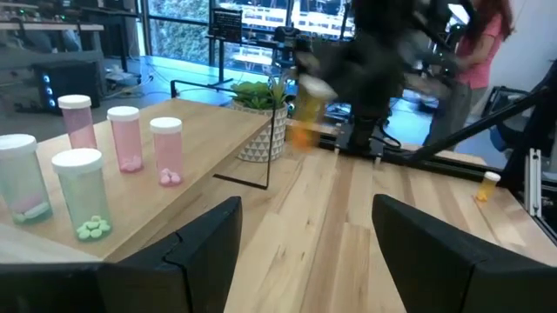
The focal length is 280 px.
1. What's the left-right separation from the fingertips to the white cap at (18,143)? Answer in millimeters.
184 millimeters to the left
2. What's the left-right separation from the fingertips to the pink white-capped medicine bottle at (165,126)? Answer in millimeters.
111 millimeters to the left
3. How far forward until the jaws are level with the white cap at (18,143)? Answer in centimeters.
8.0 centimeters
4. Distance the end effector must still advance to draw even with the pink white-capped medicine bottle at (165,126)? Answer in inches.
5.6 inches
